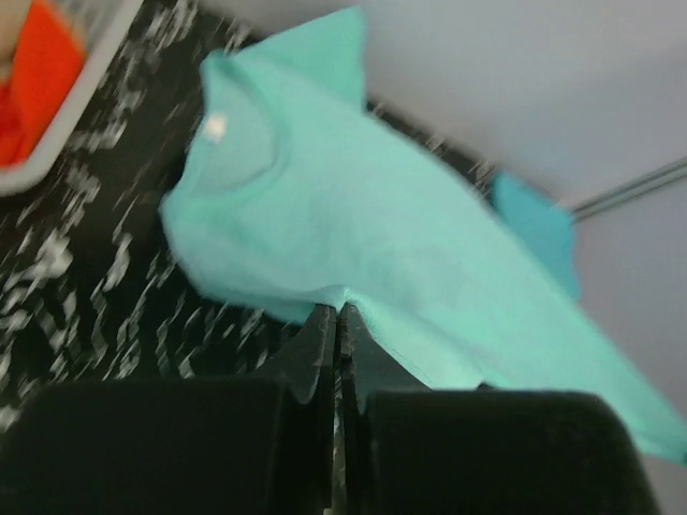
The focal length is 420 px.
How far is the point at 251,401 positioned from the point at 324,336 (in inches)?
2.94

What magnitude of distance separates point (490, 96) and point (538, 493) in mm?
488

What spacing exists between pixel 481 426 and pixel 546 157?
0.572m

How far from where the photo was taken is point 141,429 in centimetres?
3.3

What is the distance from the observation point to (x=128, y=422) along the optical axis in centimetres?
3.3

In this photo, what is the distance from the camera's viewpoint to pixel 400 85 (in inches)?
17.67

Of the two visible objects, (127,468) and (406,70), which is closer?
(127,468)

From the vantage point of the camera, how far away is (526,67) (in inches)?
16.39

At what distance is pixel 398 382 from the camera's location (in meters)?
0.080

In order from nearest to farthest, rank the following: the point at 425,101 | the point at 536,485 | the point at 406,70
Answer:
the point at 536,485, the point at 406,70, the point at 425,101

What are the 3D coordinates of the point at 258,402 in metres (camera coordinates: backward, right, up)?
(-0.035, -0.007, -0.012)

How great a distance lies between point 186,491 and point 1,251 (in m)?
0.321

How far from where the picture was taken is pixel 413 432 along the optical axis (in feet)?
0.106

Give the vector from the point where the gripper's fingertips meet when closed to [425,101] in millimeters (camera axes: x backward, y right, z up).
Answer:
(-316, 92, 198)

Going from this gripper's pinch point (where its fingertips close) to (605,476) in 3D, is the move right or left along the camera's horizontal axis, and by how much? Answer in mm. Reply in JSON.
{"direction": "right", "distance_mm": 21}

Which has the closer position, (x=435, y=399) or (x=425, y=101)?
(x=435, y=399)

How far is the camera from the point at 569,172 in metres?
0.550

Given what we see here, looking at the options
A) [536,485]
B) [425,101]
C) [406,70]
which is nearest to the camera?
[536,485]

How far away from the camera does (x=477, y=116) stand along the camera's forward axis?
0.478 metres

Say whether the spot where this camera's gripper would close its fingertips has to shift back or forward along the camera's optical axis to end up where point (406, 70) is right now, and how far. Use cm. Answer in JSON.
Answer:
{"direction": "forward", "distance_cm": 28.3}

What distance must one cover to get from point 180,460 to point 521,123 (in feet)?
1.741

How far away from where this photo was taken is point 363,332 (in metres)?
0.114

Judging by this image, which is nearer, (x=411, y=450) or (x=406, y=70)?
(x=411, y=450)

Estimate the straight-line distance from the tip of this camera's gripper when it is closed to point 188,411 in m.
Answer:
0.117

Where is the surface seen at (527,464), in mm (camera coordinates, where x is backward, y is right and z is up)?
(-31, 14, -15)

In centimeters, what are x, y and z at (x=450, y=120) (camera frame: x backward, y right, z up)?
(-48.8, 12.3, 16.5)

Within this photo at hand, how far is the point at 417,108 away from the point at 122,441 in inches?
19.37
